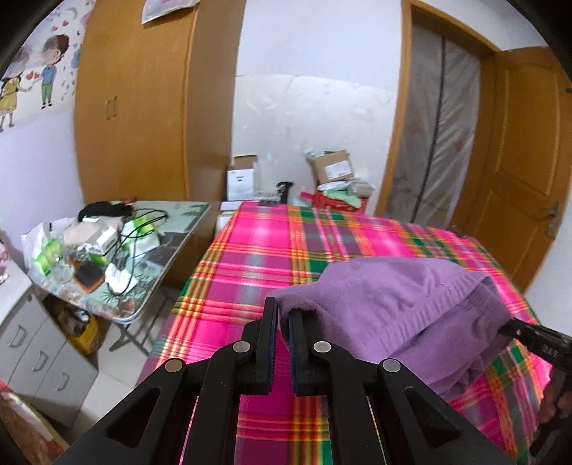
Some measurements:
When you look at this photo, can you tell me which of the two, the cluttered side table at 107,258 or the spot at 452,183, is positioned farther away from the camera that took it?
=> The spot at 452,183 is more distant.
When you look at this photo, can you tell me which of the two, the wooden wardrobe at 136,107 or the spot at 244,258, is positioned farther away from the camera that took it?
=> The wooden wardrobe at 136,107 is more distant.
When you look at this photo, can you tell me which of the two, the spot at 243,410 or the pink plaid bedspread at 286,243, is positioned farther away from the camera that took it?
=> The pink plaid bedspread at 286,243 is more distant.
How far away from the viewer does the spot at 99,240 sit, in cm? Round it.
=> I'd say 43 centimeters.
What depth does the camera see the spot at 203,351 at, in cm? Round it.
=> Maybe 21 centimeters.
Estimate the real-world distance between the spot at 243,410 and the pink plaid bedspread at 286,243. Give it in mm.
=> 294 millimeters
